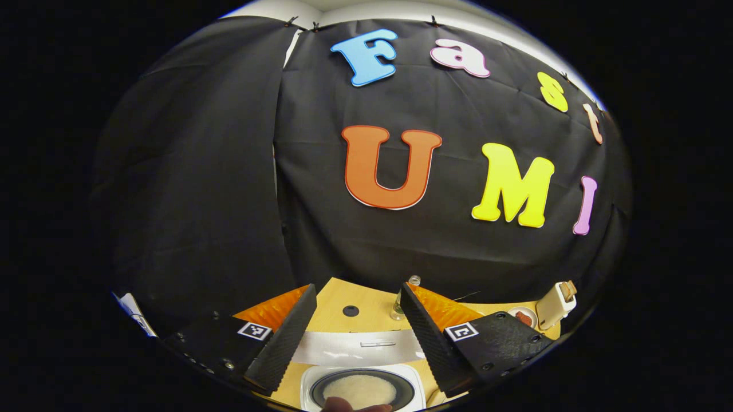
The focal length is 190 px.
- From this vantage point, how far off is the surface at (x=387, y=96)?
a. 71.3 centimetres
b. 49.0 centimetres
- b
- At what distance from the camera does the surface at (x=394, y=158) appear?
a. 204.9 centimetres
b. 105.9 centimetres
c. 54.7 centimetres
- c
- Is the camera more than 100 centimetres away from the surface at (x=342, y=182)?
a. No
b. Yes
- a
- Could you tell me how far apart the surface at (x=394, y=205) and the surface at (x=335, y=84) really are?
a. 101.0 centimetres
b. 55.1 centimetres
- b
